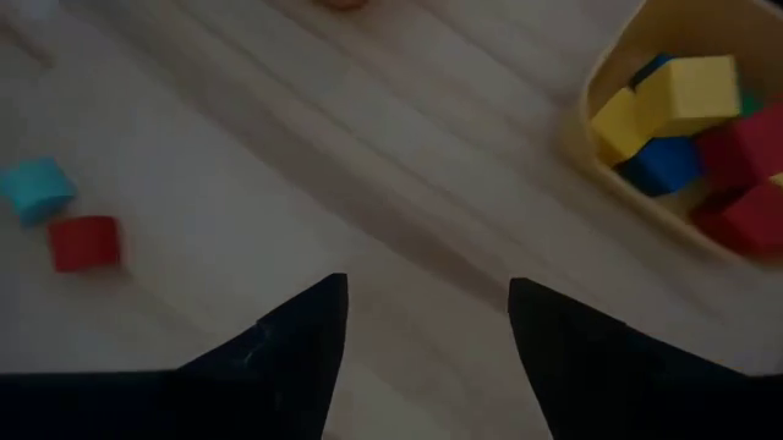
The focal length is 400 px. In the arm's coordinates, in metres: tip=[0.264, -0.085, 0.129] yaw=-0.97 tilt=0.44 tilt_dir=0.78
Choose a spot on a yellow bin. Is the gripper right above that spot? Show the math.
Yellow bin: at (685, 136)
Spot straight below the gripper: (431, 268)
Error right in the picture ≈ 0.139 m
Error up in the picture ≈ 0.073 m
Picture right, in the arm's axes = (cos(yaw), sin(yaw)) = (cos(-0.97), sin(-0.97)) = (0.565, -0.825)
Picture up, in the arm's axes = (-sin(yaw), cos(yaw)) = (0.825, 0.565)
Move = error right × picture right + error up × picture up = 0.139 × (0.565, -0.825) + 0.073 × (0.825, 0.565) = (0.139, -0.073) m
New position = tip + move = (0.264, -0.085) + (0.139, -0.073) = (0.403, -0.158) m
Distance to move = √(0.139² + (-0.073)²) = 0.157 m
Lined up (within 0.02 m)? 0.157 ≥ 0.02, so no
